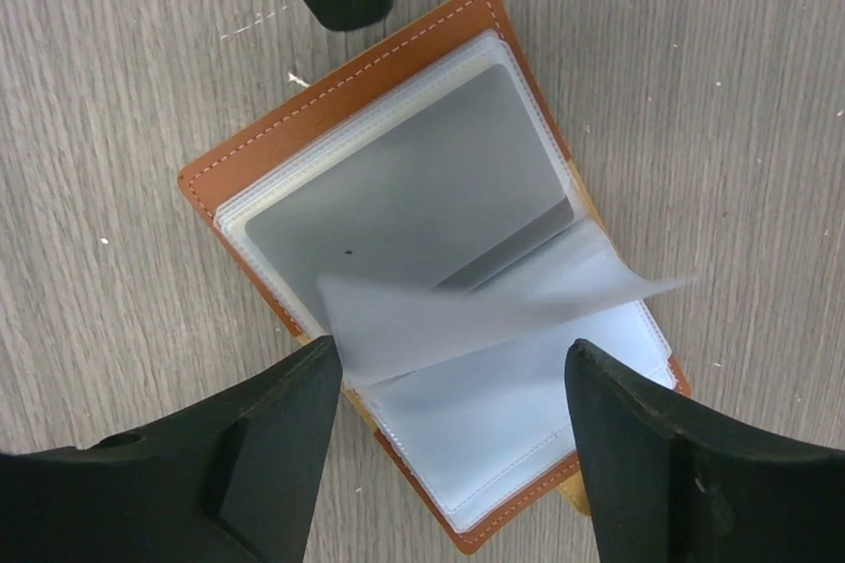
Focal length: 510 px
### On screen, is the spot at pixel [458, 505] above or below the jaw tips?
Below.

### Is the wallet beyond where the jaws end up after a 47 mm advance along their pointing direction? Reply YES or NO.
NO.

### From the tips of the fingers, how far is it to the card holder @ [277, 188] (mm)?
Approx. 66 mm.

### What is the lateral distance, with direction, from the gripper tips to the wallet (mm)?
Left 14 mm.

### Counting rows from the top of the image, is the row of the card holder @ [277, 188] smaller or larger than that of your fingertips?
Smaller.

